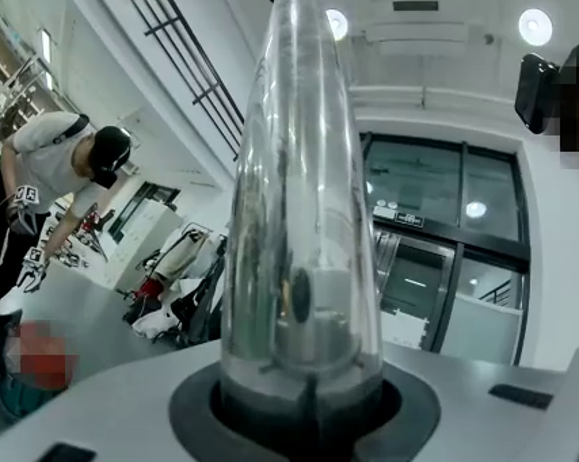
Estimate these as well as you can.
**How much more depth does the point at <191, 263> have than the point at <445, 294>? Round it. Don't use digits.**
fifty-six centimetres

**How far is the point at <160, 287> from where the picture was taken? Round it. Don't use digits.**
two hundred seventy-nine centimetres

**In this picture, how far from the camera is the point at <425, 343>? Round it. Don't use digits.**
one hundred seventy centimetres

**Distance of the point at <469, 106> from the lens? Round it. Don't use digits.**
two hundred thirty-four centimetres

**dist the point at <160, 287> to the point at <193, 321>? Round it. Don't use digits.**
ninety-nine centimetres

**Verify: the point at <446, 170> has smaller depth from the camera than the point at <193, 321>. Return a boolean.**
false

